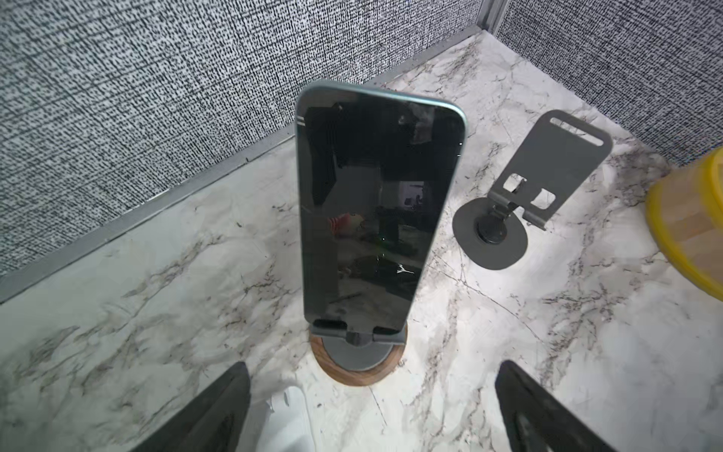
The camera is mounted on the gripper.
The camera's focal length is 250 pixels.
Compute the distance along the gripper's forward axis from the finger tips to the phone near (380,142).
~49 mm.
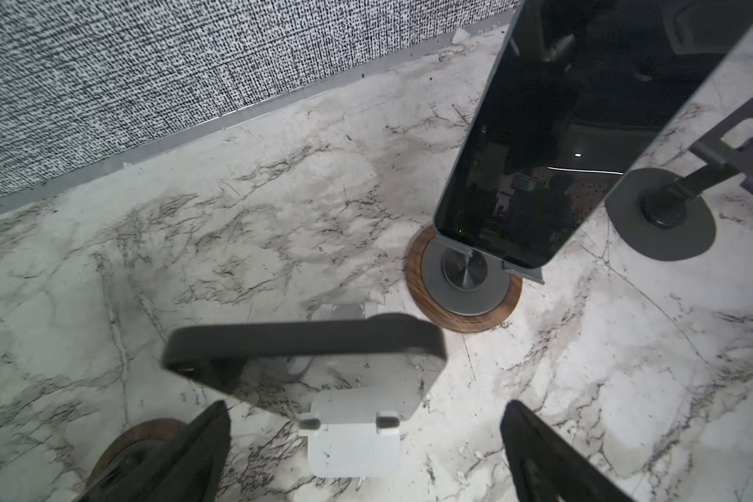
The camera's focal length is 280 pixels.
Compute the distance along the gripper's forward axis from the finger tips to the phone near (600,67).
~65 mm.
